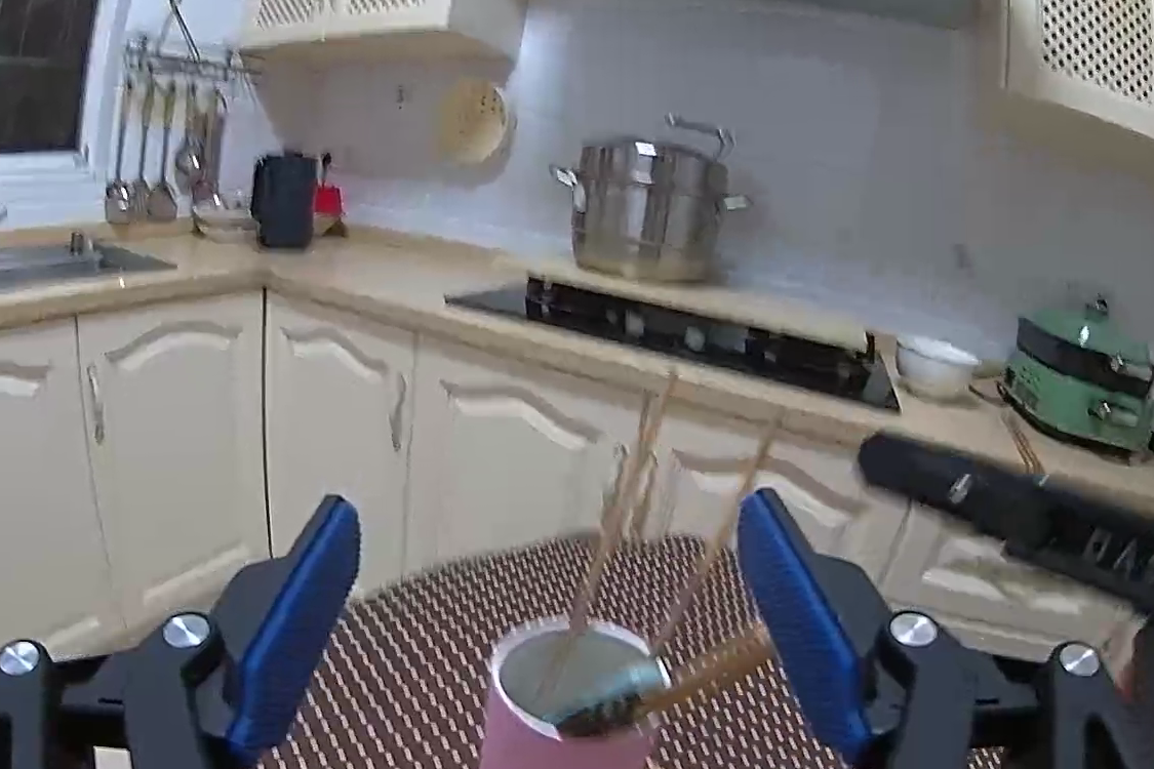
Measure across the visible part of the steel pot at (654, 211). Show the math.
Real size ≈ 28.2 cm
Edges: (572, 227), (727, 186)
Apparent size = √((727 − 572)² + (227 − 186)²) = 160 px
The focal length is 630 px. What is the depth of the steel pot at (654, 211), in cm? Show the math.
Distance = focal length × real size / apparent size = 630 × 28.2 / 160 = 111.0 cm
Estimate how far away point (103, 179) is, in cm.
126.5
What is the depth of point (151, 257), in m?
1.06
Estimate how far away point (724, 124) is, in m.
1.25
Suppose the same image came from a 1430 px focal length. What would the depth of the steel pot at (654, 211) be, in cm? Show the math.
Distance = focal length × real size / apparent size = 1430 × 28.2 / 160 = 252.0 cm
